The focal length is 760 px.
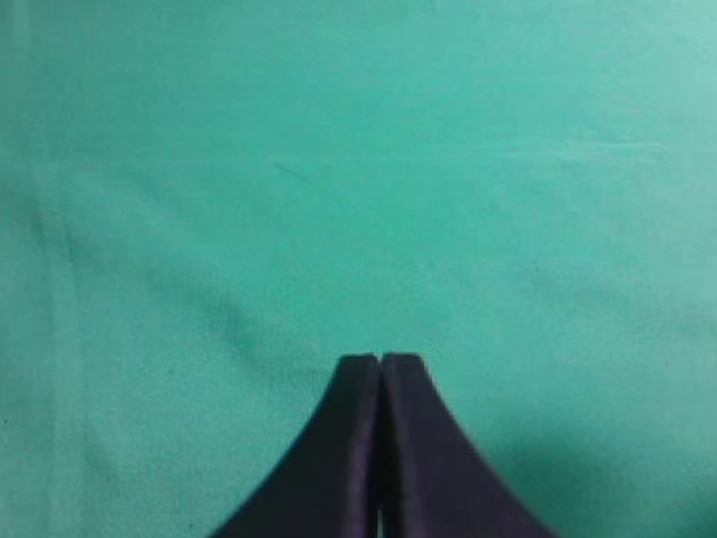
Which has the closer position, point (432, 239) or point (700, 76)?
point (432, 239)

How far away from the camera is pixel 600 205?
34.6 cm

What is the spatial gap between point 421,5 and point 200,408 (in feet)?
1.06

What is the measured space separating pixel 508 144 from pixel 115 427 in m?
0.23

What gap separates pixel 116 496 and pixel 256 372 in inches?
2.44

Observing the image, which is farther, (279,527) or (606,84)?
(606,84)

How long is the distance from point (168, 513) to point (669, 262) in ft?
0.71

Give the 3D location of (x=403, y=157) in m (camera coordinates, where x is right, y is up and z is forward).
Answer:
(0.023, 0.056, 0.378)

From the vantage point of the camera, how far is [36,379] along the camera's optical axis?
296mm

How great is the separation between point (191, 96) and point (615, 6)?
27.6cm

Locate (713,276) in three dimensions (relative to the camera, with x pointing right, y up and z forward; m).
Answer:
(0.145, -0.003, 0.312)

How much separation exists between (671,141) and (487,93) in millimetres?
99

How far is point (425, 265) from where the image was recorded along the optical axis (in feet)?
1.06

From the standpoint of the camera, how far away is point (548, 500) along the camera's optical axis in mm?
249

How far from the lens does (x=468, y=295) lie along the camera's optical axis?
311 millimetres

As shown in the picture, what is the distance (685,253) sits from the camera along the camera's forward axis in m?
0.32

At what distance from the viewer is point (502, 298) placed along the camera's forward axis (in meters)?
0.31

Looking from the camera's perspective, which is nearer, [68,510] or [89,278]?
[68,510]

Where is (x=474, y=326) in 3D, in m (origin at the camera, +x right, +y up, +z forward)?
(0.045, -0.022, 0.299)

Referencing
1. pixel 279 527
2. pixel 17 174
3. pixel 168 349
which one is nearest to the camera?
pixel 279 527

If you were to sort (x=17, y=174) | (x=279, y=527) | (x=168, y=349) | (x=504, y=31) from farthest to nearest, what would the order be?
(x=504, y=31) → (x=17, y=174) → (x=168, y=349) → (x=279, y=527)

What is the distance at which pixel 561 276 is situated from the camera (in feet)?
1.03

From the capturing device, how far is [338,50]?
0.46m
